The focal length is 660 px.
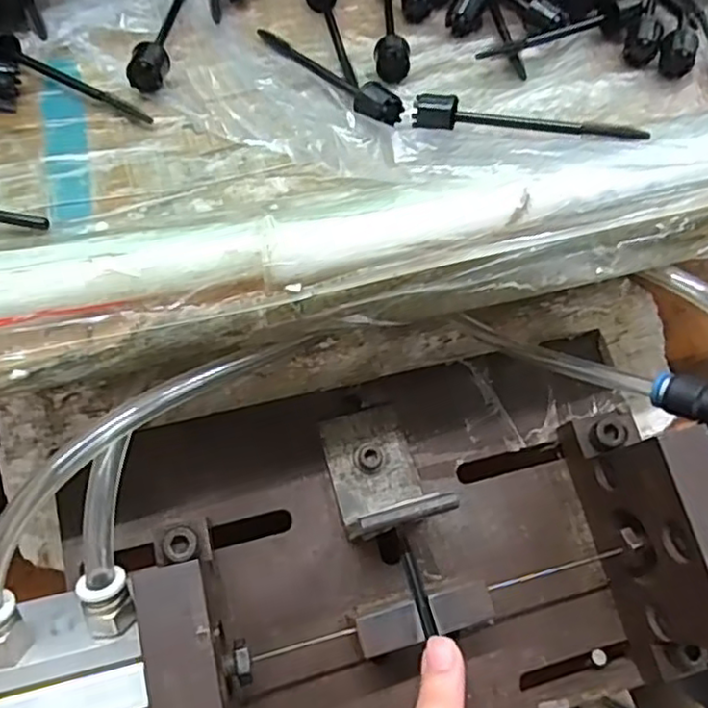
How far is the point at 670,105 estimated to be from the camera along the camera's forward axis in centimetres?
27.8

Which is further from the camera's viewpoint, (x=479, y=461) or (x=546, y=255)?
(x=479, y=461)

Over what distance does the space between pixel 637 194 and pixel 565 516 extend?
0.442ft

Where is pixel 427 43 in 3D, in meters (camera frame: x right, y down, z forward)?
(0.034, -0.143, 0.303)

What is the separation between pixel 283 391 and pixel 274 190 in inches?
3.88

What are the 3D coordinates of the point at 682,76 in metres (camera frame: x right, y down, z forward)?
(0.145, -0.122, 0.290)

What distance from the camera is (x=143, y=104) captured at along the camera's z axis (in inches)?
10.61

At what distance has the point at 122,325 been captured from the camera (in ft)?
0.652

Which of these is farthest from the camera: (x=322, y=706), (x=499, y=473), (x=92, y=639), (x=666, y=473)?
(x=499, y=473)

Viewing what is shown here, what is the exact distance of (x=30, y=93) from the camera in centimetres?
26.8

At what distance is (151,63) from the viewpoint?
263mm

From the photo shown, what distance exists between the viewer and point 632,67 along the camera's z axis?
29.8 centimetres

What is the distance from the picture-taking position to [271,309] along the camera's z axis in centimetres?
20.9

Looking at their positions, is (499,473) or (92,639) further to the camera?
(499,473)

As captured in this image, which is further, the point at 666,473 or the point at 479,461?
the point at 479,461

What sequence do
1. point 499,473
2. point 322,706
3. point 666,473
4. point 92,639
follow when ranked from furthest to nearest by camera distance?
point 499,473 > point 322,706 > point 666,473 > point 92,639

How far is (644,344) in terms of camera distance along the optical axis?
0.333 metres

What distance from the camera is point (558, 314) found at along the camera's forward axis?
0.328 metres

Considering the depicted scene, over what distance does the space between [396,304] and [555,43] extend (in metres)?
0.169

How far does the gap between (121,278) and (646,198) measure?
0.182 metres

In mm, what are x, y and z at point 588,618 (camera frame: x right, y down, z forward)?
(96, 108, 270)

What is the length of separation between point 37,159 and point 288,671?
0.704 feet

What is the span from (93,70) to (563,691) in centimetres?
31.9
